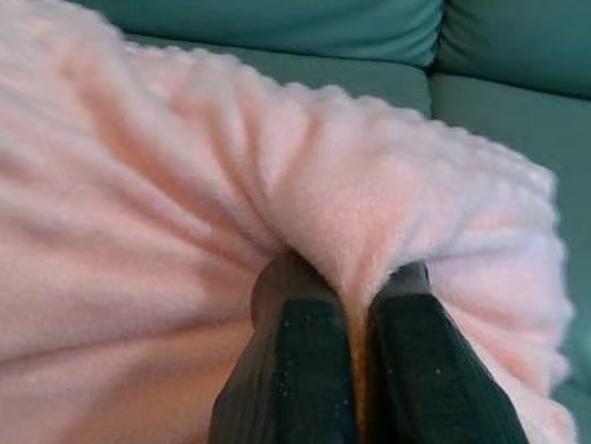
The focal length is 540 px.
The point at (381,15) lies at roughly 52 centimeters from the camera.
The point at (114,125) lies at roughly 12 centimeters from the camera.
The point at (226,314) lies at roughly 10 centimeters from the camera.
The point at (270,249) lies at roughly 10 centimeters from the camera.
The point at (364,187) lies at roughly 10 centimeters from the camera.
